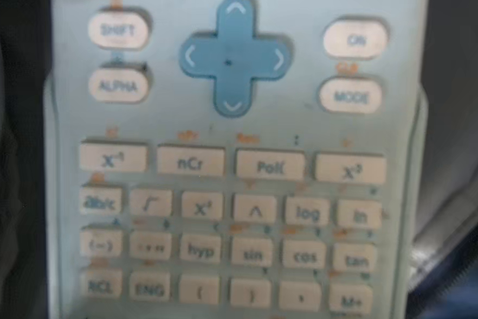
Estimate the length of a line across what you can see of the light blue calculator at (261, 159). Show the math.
Physical size ≈ 7.7 cm
Opposite edges: (47, 157), (419, 162)
Size in pixels = sqrt((419 - 47)^2 + (162 - 157)^2) = 372 px
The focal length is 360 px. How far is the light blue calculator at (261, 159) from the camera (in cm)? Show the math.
Depth = focal length * physical size / size in pixels = 360 * 7.7 / 372 = 7.5 cm
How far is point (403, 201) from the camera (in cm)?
7.4
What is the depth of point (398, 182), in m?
0.074
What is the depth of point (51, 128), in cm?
7.7
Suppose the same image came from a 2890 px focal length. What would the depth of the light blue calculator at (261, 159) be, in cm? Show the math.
Depth = focal length * physical size / size in pixels = 2890 * 7.7 / 372 = 59.8 cm
